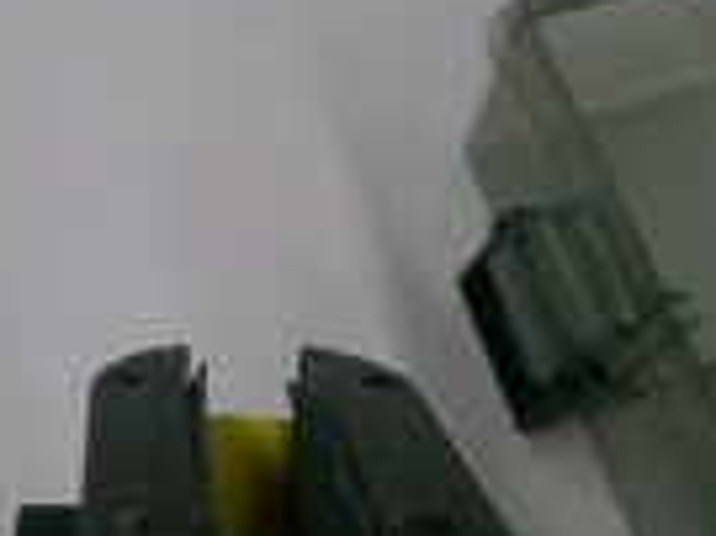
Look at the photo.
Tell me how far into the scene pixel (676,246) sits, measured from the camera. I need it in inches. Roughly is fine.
8 inches
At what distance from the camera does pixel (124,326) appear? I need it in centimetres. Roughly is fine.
18 centimetres
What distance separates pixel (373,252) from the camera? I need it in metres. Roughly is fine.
0.19 metres
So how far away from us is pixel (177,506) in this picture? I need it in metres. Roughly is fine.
0.07 metres
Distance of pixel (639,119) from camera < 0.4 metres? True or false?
true
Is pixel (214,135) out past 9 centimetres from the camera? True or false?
true
